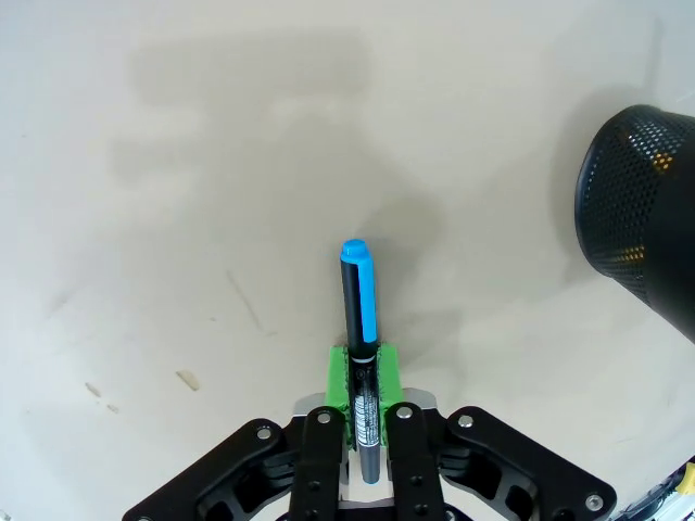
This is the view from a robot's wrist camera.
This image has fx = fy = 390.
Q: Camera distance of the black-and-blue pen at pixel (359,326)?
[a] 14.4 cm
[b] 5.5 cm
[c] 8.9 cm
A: a
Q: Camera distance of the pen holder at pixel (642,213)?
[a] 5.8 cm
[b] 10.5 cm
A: b
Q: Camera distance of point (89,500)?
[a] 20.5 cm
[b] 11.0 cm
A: a
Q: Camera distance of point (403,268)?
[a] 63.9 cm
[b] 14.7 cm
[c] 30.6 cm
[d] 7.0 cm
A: b
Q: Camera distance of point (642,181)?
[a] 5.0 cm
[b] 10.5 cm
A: b
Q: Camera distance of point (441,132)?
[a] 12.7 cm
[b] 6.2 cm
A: a
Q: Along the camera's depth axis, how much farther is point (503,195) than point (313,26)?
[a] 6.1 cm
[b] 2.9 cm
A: b
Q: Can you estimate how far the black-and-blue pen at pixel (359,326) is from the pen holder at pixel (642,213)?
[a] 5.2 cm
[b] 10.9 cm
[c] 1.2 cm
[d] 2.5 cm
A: b
